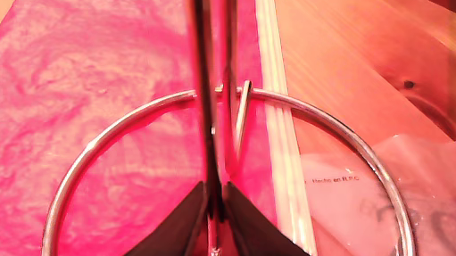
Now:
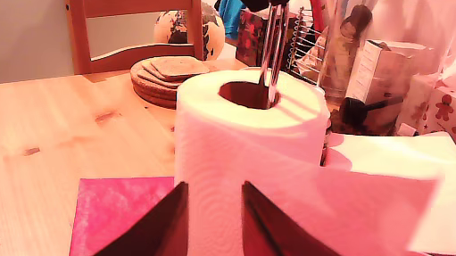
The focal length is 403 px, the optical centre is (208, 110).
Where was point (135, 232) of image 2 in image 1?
on the gripper
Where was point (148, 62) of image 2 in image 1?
out of view
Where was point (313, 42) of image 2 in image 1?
out of view
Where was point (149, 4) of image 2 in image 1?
out of view
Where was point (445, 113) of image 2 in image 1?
out of view
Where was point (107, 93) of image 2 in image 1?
out of view
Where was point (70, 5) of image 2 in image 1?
out of view
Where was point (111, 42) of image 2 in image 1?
out of view
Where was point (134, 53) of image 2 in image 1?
out of view
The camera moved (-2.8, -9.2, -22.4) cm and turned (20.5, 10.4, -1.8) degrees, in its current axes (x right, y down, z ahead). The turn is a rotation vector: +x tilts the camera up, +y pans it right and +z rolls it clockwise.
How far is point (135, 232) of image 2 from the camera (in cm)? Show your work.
In image 1: it moves with the camera, so can't triangulate
Depth by eye ≈ 9.6 cm
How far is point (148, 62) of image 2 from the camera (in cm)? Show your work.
In image 1: out of view, so can't triangulate
Depth by eye ≈ 80.0 cm
